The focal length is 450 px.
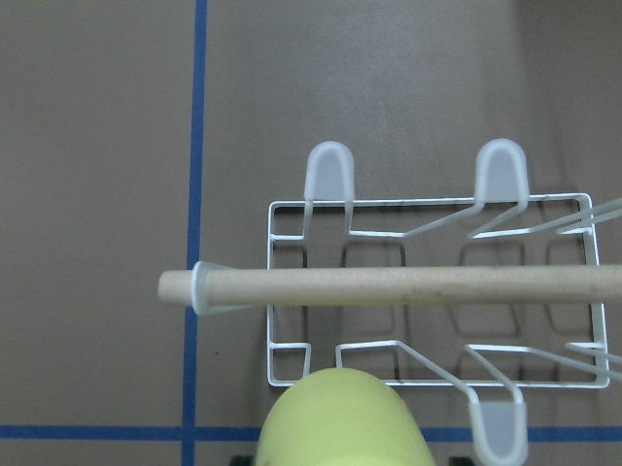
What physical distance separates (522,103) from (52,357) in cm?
40.8

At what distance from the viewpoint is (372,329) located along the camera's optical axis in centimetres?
32.6

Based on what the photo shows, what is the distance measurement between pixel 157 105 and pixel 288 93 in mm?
107

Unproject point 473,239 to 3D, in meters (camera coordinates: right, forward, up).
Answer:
(0.118, 0.329, -0.006)

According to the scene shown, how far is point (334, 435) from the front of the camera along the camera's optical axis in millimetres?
141

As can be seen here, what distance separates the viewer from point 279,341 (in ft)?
1.081

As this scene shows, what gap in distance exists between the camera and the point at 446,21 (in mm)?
357

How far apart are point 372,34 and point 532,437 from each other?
321 mm

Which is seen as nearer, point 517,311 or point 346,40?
point 517,311

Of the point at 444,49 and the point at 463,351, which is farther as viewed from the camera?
the point at 444,49

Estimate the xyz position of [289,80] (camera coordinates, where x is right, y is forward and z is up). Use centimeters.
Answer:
(-1.8, 36.0, 12.2)

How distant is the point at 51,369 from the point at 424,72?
368mm

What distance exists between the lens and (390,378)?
1.049 feet

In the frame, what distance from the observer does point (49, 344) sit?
0.346 metres

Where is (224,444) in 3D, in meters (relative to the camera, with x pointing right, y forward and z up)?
(-0.063, 0.323, -0.153)

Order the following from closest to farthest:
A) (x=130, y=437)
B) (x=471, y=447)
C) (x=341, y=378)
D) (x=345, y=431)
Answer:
(x=345, y=431) → (x=341, y=378) → (x=471, y=447) → (x=130, y=437)

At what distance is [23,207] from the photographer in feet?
1.195

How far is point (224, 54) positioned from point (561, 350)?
0.340 meters

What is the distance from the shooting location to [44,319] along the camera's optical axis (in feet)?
1.144

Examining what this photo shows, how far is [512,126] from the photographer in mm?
340

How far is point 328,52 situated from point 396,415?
290 millimetres

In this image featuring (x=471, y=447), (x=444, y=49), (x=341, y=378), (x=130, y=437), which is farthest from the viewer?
(x=444, y=49)
